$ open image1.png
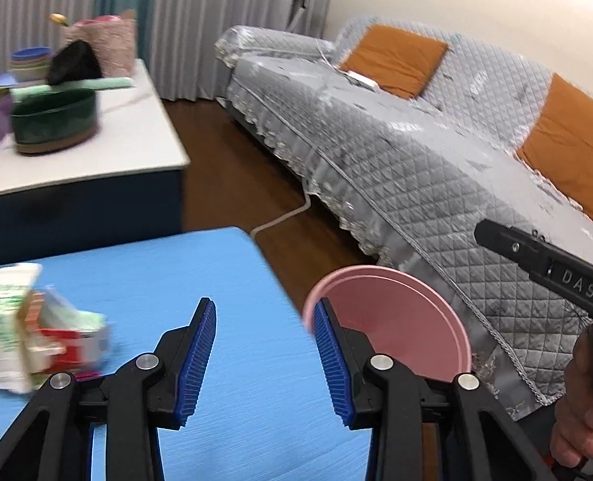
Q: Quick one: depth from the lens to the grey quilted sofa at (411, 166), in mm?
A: 650
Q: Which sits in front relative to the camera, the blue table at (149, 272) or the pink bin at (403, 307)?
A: blue table
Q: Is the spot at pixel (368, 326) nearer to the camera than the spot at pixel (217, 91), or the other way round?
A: spot at pixel (368, 326)
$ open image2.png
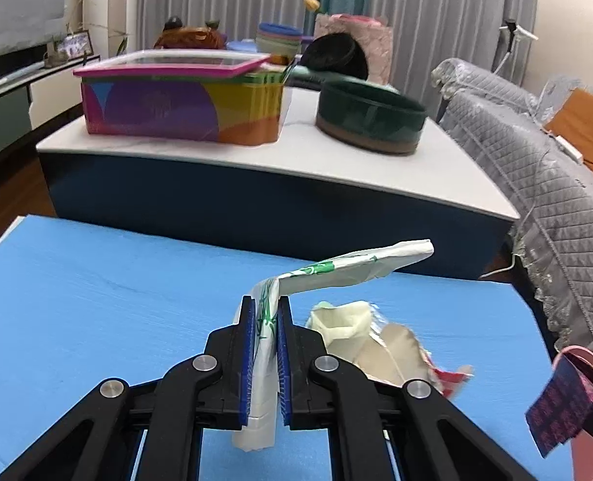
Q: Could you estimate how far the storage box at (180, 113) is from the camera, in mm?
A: 266
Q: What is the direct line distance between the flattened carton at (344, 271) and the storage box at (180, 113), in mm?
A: 243
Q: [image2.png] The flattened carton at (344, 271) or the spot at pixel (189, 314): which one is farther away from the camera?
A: spot at pixel (189, 314)
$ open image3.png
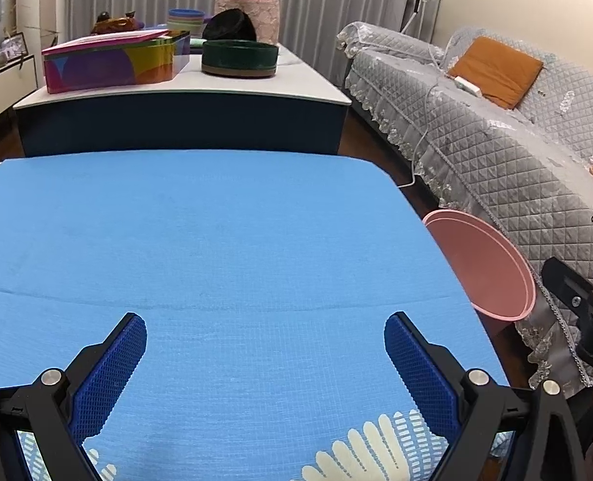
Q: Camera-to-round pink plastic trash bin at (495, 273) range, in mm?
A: 497
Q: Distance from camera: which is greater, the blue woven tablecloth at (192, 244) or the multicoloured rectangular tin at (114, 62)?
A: multicoloured rectangular tin
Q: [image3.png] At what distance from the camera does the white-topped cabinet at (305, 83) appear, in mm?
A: 490
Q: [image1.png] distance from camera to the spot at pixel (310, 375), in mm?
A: 261
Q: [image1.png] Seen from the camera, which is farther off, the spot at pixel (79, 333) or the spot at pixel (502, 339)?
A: spot at pixel (502, 339)
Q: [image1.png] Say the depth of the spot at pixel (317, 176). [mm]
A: 967
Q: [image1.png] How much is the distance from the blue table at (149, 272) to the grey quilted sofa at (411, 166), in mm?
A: 592
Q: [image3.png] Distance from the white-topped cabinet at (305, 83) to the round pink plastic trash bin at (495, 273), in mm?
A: 513
